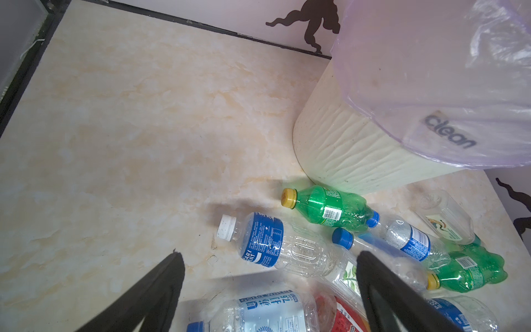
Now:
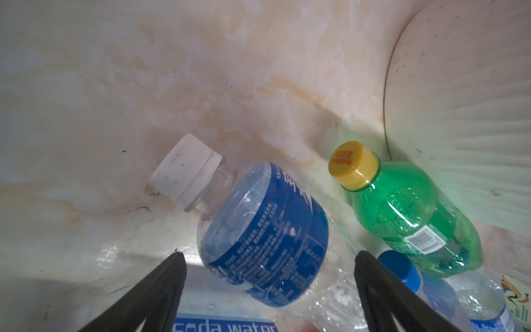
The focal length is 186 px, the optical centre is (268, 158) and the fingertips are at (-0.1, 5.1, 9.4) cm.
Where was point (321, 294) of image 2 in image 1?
[287, 248]
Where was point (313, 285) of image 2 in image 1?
[282, 245]
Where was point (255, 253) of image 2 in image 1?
[256, 239]
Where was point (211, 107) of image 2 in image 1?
[225, 203]
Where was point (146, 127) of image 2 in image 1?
[204, 222]
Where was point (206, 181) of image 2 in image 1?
[233, 228]
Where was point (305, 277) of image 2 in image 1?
[278, 242]
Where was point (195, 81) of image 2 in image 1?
[216, 196]
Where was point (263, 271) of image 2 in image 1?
[261, 244]
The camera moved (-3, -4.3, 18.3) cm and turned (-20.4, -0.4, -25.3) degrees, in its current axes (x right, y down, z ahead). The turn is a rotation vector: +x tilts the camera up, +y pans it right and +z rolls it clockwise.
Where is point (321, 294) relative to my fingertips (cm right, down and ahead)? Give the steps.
In image 1: (287, 248)
Lens distortion: small
Without the rotation = (287, 248) rotated by (20.4, 0.4, 25.3) degrees = (264, 177)
Shift in y = 177 − 294 = -117 px
Pixels from centre = 177 − 158 = 19 px
Depth = (focal length × move down − pixels from centre × move ahead) ÷ shift = (186 × (-4.3) − 19 × 18.3) ÷ (-117) = (-799.8 − 347.7) ÷ (-117) = -1147.5 ÷ (-117) = 9.8 cm
Right of the camera ≈ 2.8 cm
Down from the camera ≈ 6.8 cm
From the fingertips = (right, down, depth) − fingertips = (2.8, 6.8, 9.8) − (-0.1, 5.1, 9.4) = (2.9, 1.7, 0.4) cm
Would closing now pinch that exact spot? maybe
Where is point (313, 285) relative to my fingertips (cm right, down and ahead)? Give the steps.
In image 1: (282, 245)
Lens distortion: small
Without the rotation = (282, 245) rotated by (20.4, 0.4, 25.3) degrees = (261, 173)
Shift in y = 173 − 285 = -112 px
Pixels from centre = 173 − 158 = 15 px
Depth = (focal length × move down − pixels from centre × move ahead) ÷ shift = (186 × (-4.3) − 15 × 18.3) ÷ (-112) = (-799.8 − 274.5) ÷ (-112) = -1074.3 ÷ (-112) = 9.6 cm
Right of the camera ≈ 2.3 cm
Down from the camera ≈ 6.1 cm
From the fingertips = (right, down, depth) − fingertips = (2.3, 6.1, 9.6) − (-0.1, 5.1, 9.4) = (2.4, 1.0, 0.2) cm
Would closing now pinch that exact spot? maybe
